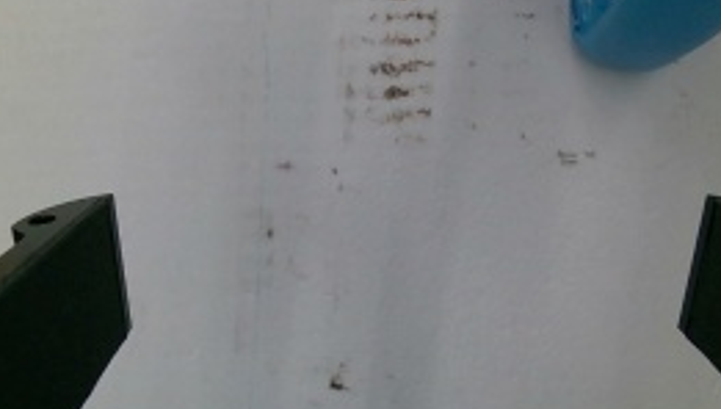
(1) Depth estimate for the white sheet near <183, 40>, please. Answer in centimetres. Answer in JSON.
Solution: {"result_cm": 28.3}
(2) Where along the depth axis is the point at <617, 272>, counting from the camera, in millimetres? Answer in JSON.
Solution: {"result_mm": 260}
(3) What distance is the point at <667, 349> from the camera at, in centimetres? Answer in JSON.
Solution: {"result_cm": 25.8}
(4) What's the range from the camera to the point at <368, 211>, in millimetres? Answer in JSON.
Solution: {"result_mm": 272}
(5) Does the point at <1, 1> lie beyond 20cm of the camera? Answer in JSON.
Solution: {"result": true}
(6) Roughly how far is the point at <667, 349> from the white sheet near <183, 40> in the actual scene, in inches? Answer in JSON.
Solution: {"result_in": 10.2}
